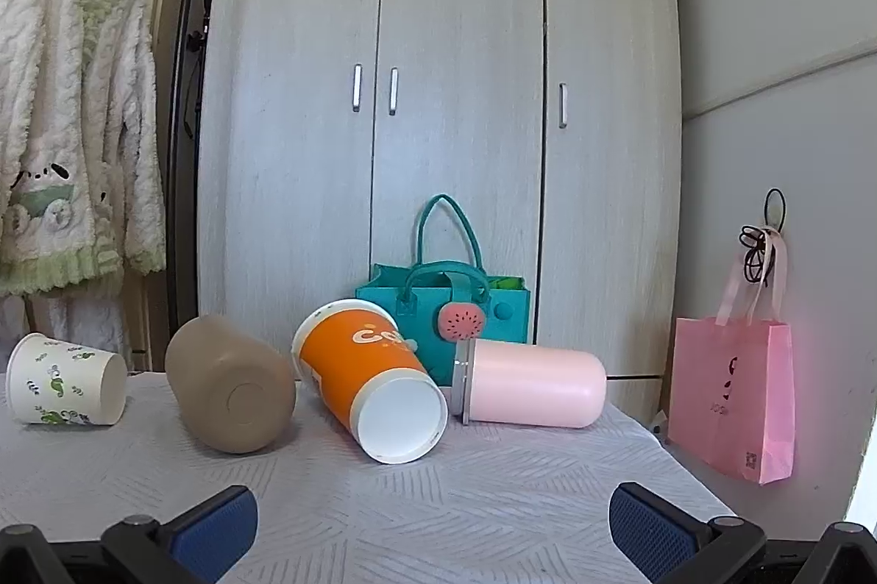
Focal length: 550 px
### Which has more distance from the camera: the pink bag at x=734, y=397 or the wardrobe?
wardrobe

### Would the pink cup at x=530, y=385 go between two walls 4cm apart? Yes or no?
No.

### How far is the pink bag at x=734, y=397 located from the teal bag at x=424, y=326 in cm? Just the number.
54.7

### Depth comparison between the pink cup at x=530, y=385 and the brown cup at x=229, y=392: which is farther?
pink cup

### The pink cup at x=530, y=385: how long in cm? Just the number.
11.2

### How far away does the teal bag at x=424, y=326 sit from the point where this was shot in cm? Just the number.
90.2

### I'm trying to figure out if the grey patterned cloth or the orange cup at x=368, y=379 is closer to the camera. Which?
grey patterned cloth

